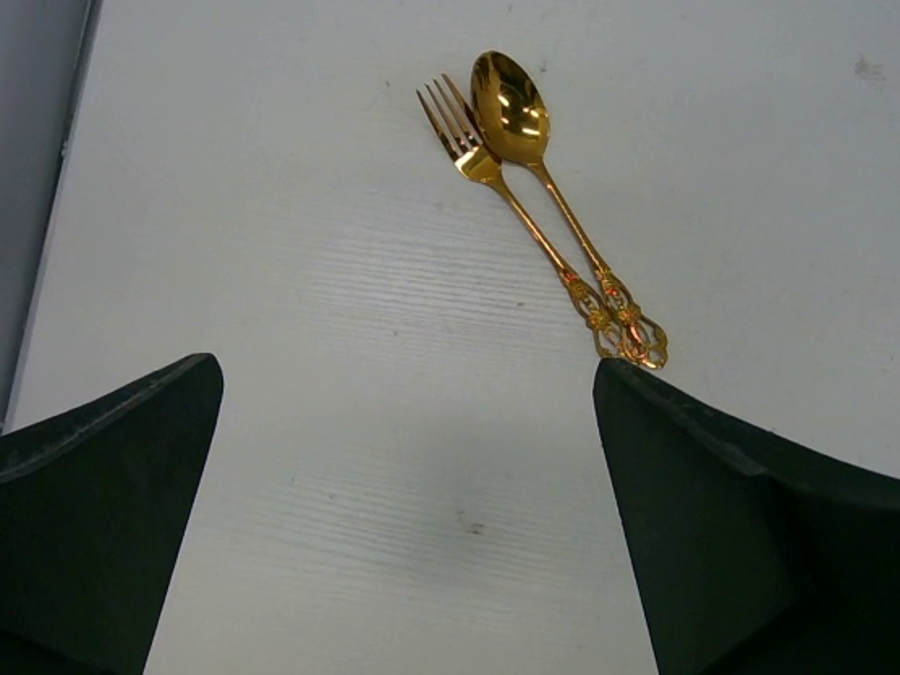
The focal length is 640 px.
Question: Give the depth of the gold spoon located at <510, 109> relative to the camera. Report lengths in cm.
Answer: around 35.6 cm

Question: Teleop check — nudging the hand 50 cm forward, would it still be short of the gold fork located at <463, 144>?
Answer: no

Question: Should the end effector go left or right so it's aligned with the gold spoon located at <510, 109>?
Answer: right

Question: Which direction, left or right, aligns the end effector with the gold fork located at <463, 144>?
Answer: right

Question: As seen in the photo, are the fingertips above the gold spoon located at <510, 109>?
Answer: no

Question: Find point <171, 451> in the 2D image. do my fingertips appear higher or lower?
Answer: higher

